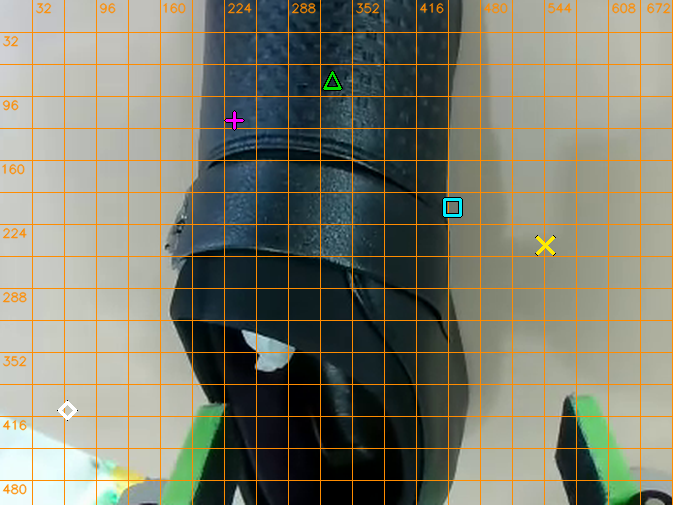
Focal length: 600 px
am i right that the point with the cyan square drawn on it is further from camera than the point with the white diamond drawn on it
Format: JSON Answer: {"answer": false}
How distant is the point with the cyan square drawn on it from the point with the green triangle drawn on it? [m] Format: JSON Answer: {"answer_m": 0.083}
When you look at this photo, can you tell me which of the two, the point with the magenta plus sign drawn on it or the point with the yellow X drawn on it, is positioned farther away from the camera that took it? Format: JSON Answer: {"answer": "point with the yellow X drawn on it"}
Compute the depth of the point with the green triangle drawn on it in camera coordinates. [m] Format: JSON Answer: {"answer_m": 0.145}
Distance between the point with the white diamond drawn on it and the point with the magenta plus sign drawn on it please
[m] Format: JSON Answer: {"answer_m": 0.294}
